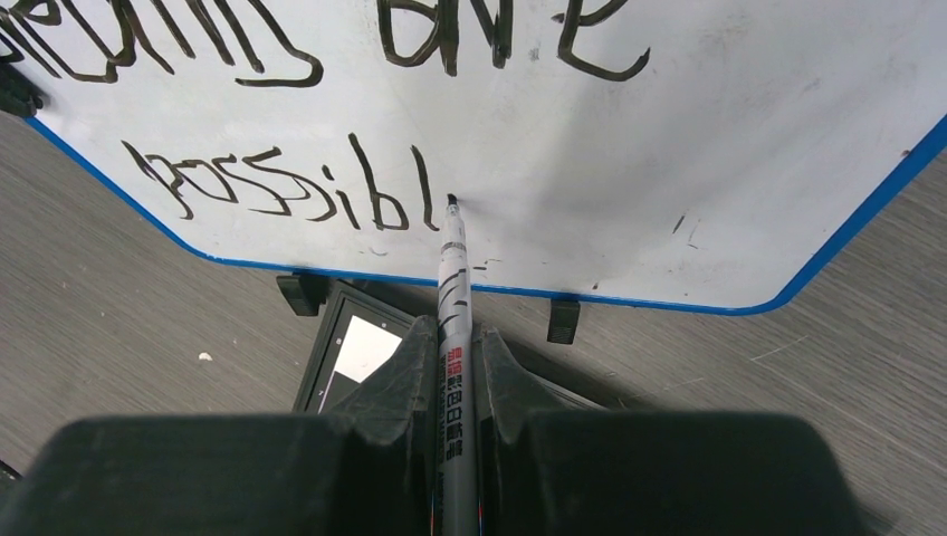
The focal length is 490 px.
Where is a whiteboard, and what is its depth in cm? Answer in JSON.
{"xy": [669, 144], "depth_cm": 13.3}
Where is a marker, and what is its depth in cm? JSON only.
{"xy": [455, 486], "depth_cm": 9.3}
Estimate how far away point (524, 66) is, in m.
0.121
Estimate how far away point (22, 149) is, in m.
0.315
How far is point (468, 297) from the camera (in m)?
0.142
